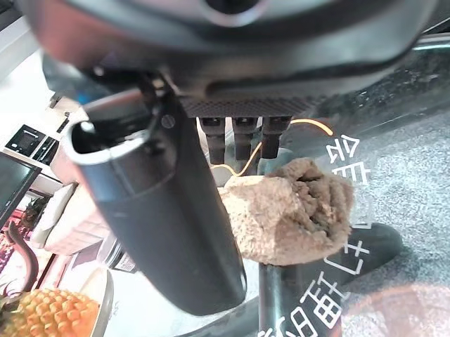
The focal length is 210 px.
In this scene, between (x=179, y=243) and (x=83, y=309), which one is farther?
(x=83, y=309)

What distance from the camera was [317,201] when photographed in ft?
0.379

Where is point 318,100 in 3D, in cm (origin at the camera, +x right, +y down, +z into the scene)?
(2.9, -2.3, 6.5)

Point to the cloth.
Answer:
[292,211]

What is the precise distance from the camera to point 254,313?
0.579 ft

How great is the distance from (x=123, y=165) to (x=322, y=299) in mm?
149

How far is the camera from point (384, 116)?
16.6 cm

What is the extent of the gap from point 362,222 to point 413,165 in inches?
1.90

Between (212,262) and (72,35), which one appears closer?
(72,35)

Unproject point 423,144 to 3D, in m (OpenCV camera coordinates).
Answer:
(0.129, -0.019, 0.136)

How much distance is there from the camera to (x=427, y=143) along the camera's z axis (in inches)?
5.31

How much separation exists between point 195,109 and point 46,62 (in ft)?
0.134

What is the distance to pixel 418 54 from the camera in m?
0.167

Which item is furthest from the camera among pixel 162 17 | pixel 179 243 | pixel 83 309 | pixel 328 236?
pixel 83 309

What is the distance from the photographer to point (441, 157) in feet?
0.413

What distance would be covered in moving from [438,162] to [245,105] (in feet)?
0.442

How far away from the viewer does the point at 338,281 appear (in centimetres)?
13.5

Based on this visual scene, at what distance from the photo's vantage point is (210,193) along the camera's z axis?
2.63 inches
